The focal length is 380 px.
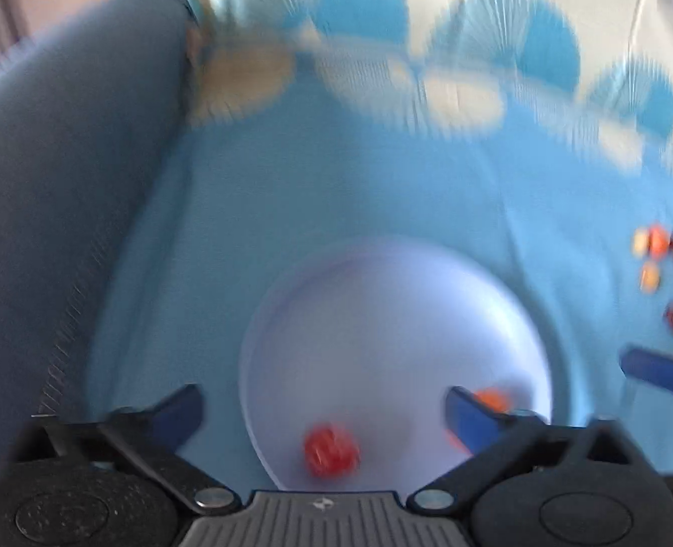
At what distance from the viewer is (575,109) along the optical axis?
491 mm

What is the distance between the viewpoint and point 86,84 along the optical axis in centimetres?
21.7

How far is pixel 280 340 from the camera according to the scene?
0.218 metres

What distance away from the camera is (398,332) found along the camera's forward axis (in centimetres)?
24.3

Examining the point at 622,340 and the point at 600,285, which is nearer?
the point at 622,340

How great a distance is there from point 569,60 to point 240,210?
55.2cm

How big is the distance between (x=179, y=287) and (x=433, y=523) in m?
0.236

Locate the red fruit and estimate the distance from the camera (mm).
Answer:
(330, 453), 180 mm

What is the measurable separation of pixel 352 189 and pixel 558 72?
43.8 centimetres

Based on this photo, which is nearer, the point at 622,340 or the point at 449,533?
the point at 449,533

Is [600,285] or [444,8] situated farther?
[444,8]

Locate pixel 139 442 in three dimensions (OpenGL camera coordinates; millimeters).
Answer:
(-47, -39, -73)

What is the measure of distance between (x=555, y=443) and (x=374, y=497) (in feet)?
0.176

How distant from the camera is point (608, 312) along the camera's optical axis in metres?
0.276

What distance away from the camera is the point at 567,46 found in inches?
16.51

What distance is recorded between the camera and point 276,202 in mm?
310

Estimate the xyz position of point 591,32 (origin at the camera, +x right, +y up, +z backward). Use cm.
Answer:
(40.5, 39.1, -39.4)

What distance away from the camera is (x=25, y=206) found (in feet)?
0.515
